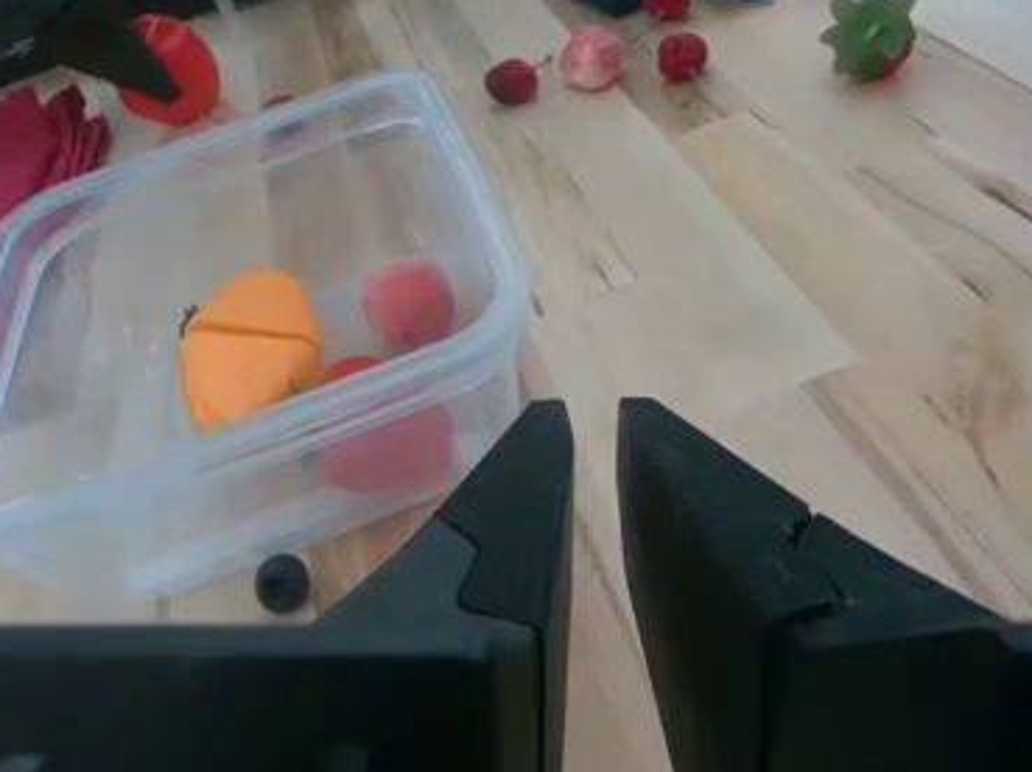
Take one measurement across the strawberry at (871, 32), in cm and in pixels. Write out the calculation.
True size ≈ 3.3 cm
Edge pixels: (830, 28), (913, 37)
Size in the image = √((913 - 830)² + (37 - 28)²) = 83 px
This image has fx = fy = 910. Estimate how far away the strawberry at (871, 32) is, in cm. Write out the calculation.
Depth = focal length · true size / size in the image = 910 · 3.3 / 83 = 36.2 cm
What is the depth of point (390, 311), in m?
0.314
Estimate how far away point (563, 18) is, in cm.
51.1
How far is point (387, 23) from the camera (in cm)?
56.7
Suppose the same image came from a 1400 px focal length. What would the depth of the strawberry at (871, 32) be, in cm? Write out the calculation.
Depth = focal length · true size / size in the image = 1400 · 3.3 / 83 = 55.7 cm
